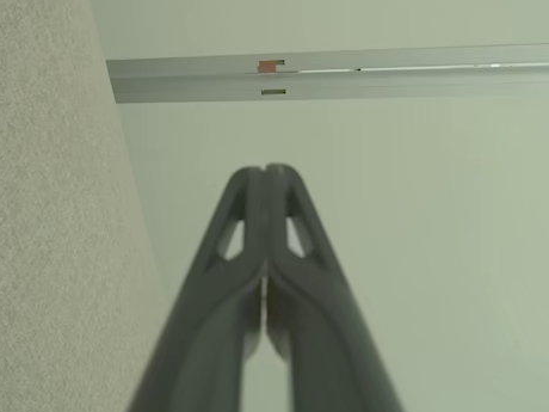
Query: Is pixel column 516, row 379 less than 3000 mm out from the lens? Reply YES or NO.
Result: YES.
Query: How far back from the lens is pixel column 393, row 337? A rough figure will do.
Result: About 1062 mm.
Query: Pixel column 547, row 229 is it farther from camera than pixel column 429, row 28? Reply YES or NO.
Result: YES.
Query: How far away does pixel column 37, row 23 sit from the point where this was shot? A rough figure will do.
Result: About 315 mm.
